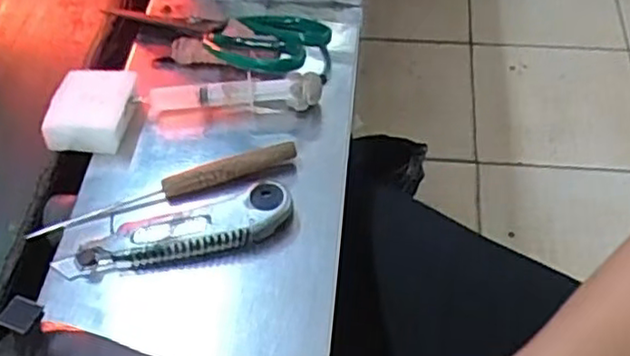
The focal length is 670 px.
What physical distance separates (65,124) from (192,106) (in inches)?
3.80

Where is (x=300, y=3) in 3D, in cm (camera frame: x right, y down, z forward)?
(-1.4, -16.3, 63.2)

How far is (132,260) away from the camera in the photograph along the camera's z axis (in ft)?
1.491

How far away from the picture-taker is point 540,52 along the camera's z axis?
5.720 feet

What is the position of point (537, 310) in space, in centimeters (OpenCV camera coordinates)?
(18.5, 10.9, 55.8)

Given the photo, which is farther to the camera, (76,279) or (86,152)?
(86,152)

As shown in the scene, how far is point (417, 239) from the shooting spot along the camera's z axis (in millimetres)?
571

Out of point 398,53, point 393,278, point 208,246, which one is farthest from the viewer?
point 398,53

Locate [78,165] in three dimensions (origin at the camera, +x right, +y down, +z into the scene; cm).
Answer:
(-18.8, -1.0, 53.6)

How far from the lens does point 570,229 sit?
1423 mm

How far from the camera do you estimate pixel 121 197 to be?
1.645 feet

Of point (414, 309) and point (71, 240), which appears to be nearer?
point (71, 240)

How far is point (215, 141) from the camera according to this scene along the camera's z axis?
0.549m

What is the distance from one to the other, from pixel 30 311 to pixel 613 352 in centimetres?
31.3

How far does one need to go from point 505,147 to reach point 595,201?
226 mm

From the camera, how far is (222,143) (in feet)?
1.804

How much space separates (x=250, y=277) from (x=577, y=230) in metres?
1.136

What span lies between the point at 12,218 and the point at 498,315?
399 mm

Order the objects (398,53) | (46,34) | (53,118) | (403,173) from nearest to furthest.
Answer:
(53,118) < (46,34) < (403,173) < (398,53)

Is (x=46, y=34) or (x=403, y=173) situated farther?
(x=403, y=173)

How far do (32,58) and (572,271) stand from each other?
44.35 inches

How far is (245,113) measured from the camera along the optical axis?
546mm

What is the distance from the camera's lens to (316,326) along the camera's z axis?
1.422ft
